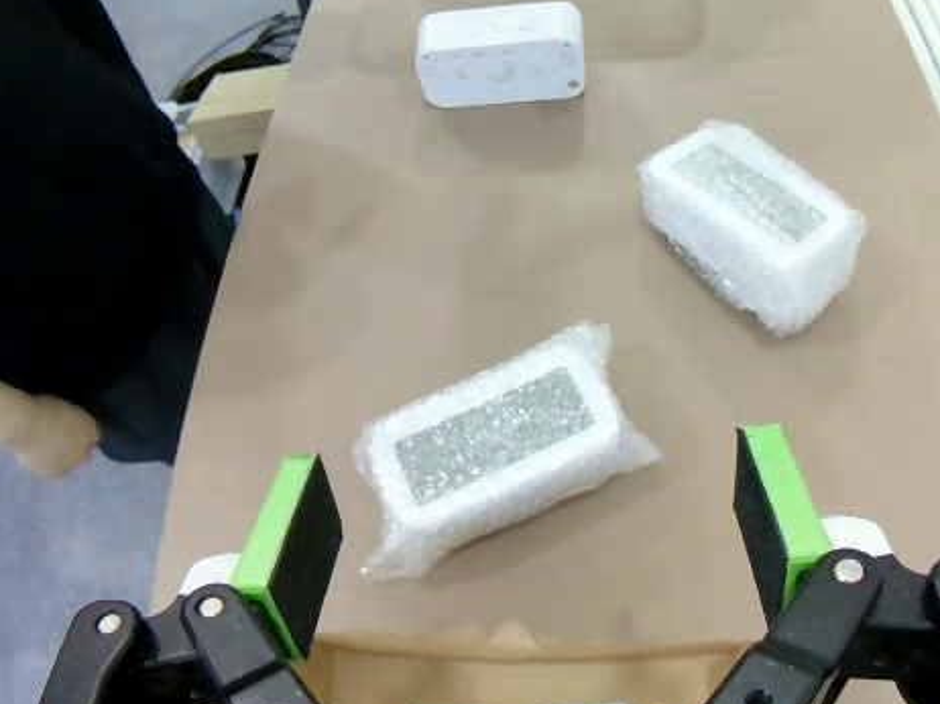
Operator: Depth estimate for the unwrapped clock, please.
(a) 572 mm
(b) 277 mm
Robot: a
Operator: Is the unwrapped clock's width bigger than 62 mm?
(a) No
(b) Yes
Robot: b
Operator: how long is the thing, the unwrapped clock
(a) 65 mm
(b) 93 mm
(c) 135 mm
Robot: c
